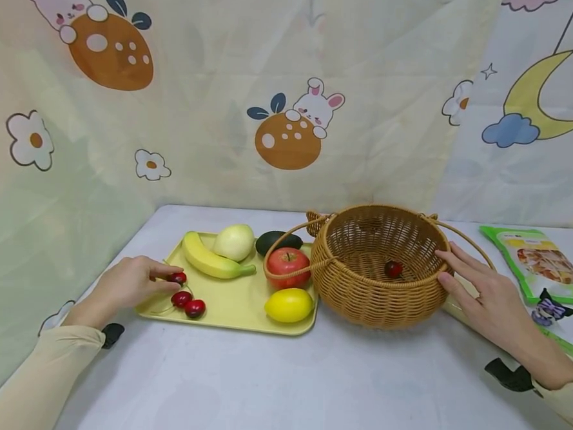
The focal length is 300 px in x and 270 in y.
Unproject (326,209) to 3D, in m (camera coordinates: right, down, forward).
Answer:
(0.099, -0.014, 0.728)

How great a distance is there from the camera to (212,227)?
737mm

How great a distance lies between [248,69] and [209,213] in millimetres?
393

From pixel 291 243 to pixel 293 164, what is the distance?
0.183 meters

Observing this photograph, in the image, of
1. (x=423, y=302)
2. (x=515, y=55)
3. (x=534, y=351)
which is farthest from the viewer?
(x=515, y=55)

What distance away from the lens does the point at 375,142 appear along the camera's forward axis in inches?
22.77

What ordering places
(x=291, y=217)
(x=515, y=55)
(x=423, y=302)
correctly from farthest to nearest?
(x=291, y=217) → (x=515, y=55) → (x=423, y=302)

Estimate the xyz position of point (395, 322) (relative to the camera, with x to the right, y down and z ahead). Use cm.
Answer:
(15.4, 16.9, 41.5)

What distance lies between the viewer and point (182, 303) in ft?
1.712

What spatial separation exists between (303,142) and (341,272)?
0.311 meters

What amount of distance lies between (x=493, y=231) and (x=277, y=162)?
50.1 centimetres

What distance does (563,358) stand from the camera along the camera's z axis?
30.9 centimetres

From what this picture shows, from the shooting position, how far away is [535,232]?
609 millimetres

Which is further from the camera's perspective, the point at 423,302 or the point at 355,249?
the point at 355,249

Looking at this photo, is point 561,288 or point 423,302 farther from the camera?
point 561,288

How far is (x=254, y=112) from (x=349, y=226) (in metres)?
0.305

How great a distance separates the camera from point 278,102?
0.554 meters

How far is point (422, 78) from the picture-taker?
19.29 inches

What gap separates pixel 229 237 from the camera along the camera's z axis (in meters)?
0.595

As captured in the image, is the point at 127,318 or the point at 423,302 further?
the point at 127,318

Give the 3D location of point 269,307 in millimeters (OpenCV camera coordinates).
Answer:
(-27, 166, 495)

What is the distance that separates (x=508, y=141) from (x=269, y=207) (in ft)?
1.795

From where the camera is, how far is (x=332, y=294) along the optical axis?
0.440m
